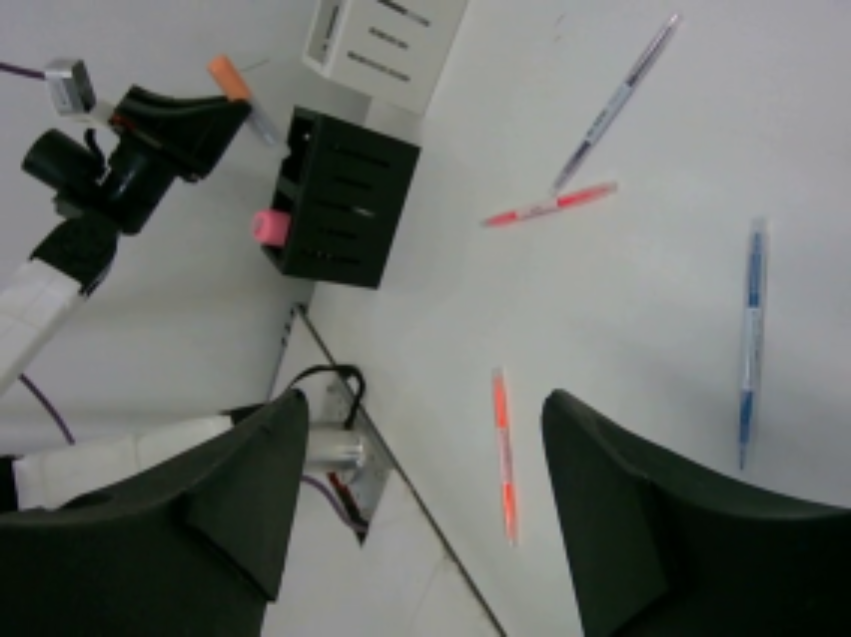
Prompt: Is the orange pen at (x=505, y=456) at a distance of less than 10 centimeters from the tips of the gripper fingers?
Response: nope

